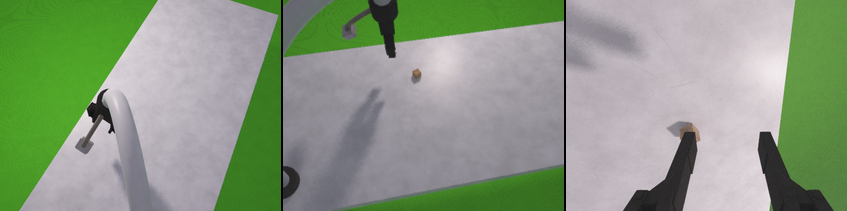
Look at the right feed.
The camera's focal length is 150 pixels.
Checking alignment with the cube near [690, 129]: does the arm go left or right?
Left, I think.
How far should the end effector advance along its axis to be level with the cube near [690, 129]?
0.089 meters from the fingertips.
